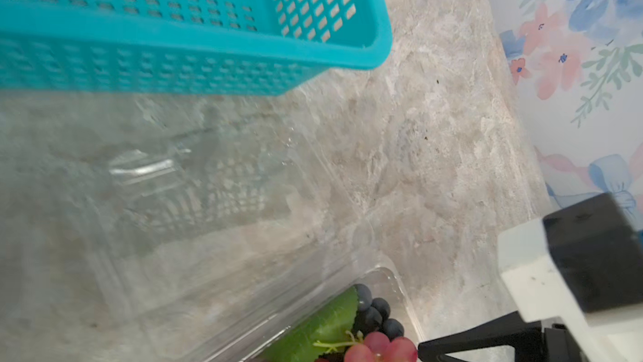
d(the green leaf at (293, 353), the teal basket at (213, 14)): 10.0 inches
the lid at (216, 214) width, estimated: 7.2 inches
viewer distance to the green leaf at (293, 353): 7.1 inches
